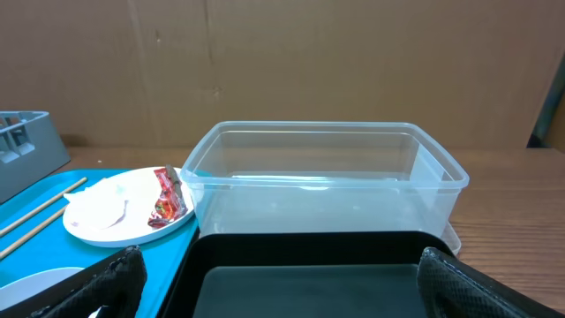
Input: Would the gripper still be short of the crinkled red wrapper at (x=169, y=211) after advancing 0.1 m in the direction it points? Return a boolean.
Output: True
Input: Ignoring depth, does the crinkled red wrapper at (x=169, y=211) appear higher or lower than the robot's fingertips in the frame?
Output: Higher
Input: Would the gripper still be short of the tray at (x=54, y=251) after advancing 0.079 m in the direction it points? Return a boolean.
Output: True
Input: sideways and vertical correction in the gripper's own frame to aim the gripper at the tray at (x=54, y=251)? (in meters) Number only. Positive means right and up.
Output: [-0.278, -0.177]
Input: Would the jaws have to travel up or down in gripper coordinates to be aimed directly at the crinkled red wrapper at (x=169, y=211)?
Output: down
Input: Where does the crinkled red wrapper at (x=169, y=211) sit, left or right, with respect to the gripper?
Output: left
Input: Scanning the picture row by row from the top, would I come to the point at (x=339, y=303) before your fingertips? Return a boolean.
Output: False
